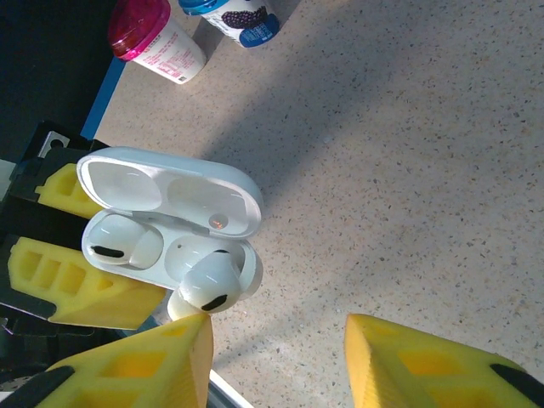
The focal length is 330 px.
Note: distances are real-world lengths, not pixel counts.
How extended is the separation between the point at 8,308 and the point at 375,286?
260 millimetres

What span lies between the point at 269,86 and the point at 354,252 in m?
0.234

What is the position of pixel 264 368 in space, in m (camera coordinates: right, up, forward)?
(-0.009, -0.163, 0.334)

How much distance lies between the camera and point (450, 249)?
10.78 inches

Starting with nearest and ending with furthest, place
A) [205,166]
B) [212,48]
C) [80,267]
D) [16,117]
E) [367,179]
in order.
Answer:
[205,166] < [80,267] < [367,179] < [212,48] < [16,117]

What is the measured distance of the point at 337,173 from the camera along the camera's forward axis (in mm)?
342

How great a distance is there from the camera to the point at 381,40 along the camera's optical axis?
350mm

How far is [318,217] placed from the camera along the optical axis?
1.122 feet

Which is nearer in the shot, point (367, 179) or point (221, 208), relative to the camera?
point (221, 208)

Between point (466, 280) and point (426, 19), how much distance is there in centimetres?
25.4

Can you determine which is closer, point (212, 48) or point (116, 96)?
point (212, 48)

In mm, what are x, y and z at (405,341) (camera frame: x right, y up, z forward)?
(29, -29, 72)

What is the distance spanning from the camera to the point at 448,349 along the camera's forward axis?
0.068 m

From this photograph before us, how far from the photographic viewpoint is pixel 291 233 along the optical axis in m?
0.354

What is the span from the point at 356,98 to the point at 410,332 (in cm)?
31.5

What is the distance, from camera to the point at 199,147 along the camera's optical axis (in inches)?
18.02

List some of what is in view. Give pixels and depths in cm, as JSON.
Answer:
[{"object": "earbud", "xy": [206, 287], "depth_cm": 9.3}, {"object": "case", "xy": [170, 229], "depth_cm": 10.7}]

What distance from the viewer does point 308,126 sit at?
37.3 cm
